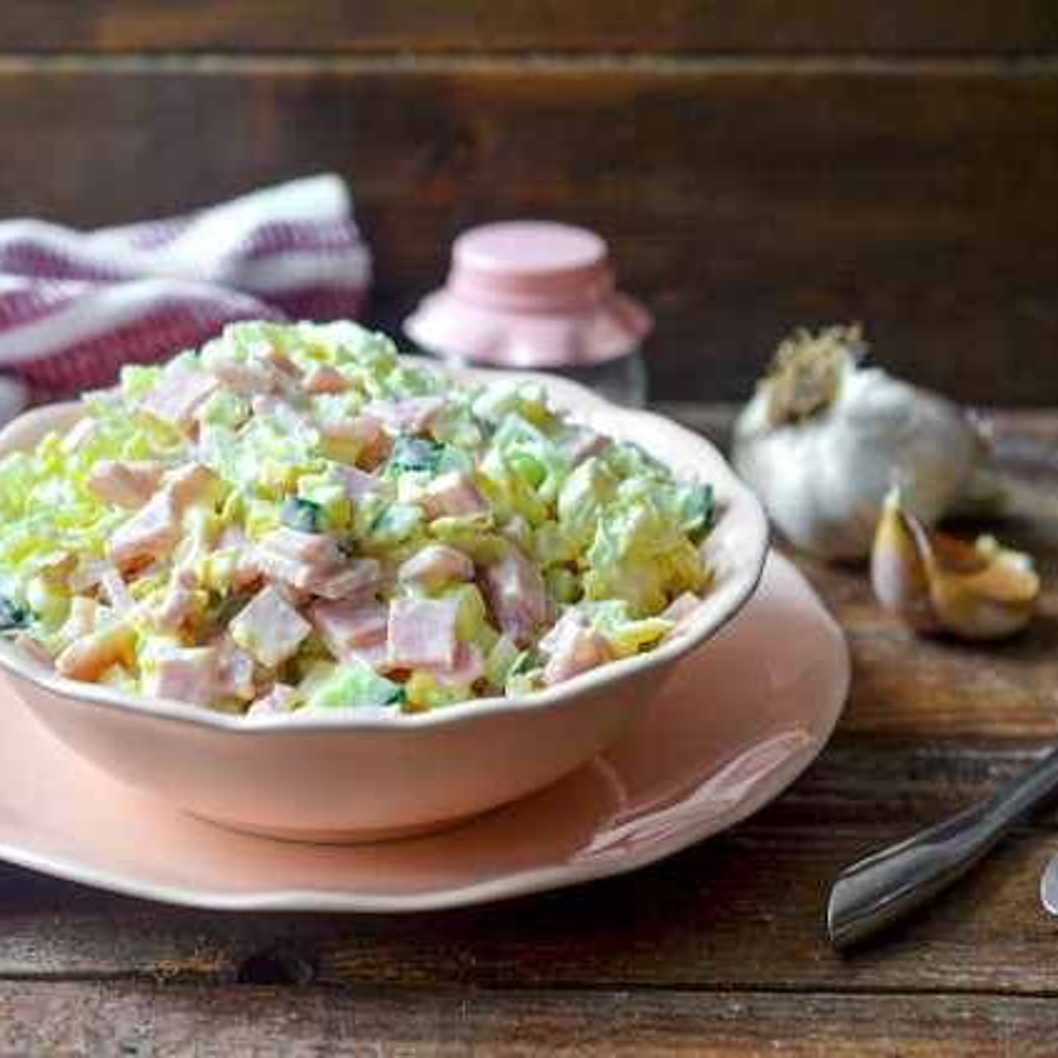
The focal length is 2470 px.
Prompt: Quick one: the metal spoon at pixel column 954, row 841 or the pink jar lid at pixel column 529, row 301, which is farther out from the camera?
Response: The pink jar lid

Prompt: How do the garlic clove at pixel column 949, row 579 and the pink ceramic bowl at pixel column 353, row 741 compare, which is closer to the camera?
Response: The pink ceramic bowl

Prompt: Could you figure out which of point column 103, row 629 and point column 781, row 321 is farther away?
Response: Point column 781, row 321

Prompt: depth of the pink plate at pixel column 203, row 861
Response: ~435 millimetres

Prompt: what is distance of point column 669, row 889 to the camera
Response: ~448 millimetres

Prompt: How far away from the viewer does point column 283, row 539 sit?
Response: ~431 millimetres

